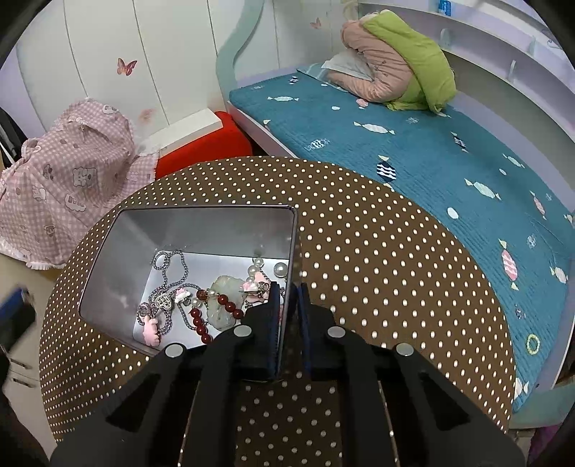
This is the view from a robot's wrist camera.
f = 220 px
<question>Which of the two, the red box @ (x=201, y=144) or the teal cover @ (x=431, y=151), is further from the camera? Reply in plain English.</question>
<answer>My answer is the red box.</answer>
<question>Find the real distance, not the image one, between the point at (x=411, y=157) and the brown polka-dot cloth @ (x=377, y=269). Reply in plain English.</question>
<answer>690 mm</answer>
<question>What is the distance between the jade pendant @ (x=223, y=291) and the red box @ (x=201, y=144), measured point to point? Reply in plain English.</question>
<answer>It comes to 1055 mm.</answer>
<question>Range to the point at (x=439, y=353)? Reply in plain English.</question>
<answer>I'd say 121 mm.</answer>
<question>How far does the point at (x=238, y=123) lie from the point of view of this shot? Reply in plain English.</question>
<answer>Somewhere near 1187 mm.</answer>
